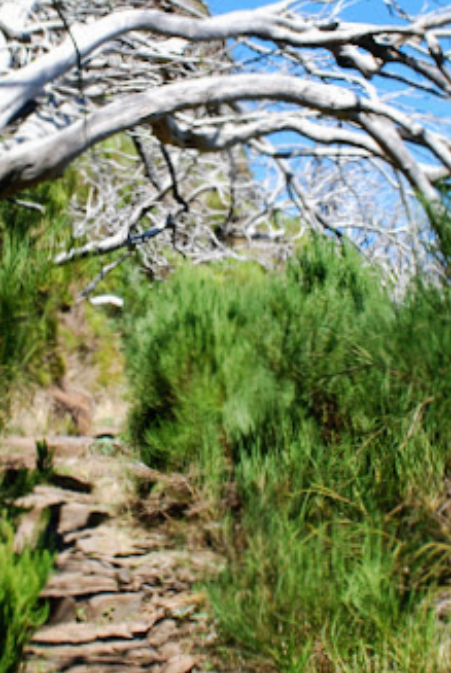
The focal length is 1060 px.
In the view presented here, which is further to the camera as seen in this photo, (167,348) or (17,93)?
(167,348)

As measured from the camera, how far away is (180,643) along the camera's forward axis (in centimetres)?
475

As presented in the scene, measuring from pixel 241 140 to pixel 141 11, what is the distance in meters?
1.17

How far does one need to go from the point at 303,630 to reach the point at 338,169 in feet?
15.4

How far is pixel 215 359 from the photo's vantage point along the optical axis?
6721 mm

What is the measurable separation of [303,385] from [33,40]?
2.54m

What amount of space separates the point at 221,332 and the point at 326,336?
1.56 metres

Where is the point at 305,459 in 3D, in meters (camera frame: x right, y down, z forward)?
(0.36, 0.55, 4.89)

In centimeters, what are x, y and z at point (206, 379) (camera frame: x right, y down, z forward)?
(-12, 26, 652)

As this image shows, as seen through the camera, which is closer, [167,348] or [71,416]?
[167,348]

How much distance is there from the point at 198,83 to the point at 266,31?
0.65 meters

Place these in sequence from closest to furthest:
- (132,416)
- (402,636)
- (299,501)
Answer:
(402,636) → (299,501) → (132,416)

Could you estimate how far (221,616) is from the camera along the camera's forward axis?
4.35 metres

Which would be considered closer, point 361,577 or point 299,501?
point 361,577

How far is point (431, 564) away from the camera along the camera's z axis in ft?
12.3

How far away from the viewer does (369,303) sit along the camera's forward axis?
5.05m

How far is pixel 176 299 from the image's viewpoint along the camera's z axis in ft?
24.5

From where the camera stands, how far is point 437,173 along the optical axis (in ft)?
19.5

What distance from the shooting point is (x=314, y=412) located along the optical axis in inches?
211

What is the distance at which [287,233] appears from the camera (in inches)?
437

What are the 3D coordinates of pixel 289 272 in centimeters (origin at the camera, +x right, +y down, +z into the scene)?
(41, -42, 695)

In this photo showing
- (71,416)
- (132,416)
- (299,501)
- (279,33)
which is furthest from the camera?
(71,416)

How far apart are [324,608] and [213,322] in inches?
132
